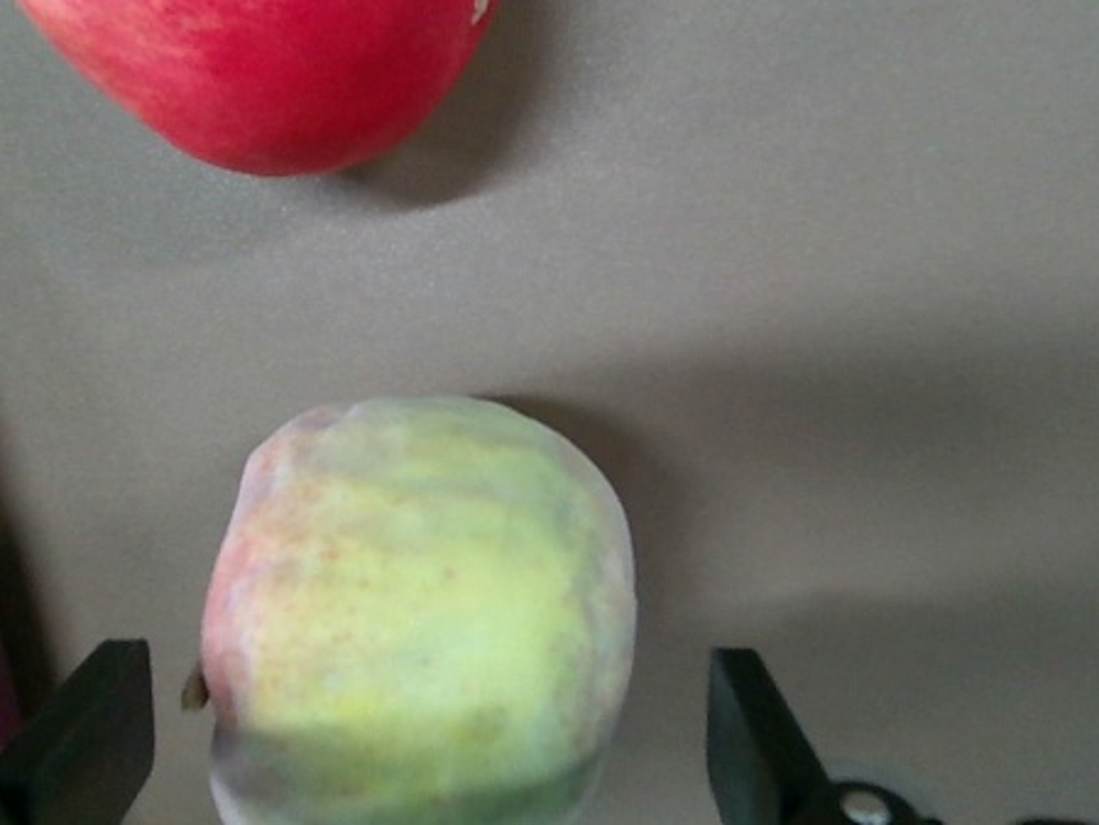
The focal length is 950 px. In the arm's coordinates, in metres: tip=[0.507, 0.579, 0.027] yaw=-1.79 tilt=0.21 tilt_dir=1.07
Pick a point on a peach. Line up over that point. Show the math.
Peach: pixel (417, 640)
Going straight down, the gripper lands at: (438, 666)
Gap right in the picture ≈ 0.007 m (as if seen from straight overhead; perspective puts the point's pixel left of the landing spot)
Gap up in the picture ≈ 0.019 m
Picture right, in the arm's axes = (cos(yaw), sin(yaw)) = (cos(-1.79), sin(-1.79)) = (-0.217, -0.976)
Picture up, in the arm's axes = (-sin(yaw), cos(yaw)) = (0.976, -0.217)
Move = gap right * picture right + gap up * picture up = 0.007 * (-0.217, -0.976) + 0.019 * (0.976, -0.217) = (0.017, -0.011) m
Goal = tip + move = (0.507, 0.579) + (0.017, -0.011) = (0.524, 0.568) m
Distance to move = sqrt(0.017^2 + (-0.011)^2) = 0.02025 m
Lined up before moving (within 0.02 m)? 0.02025 >= 0.02, so no
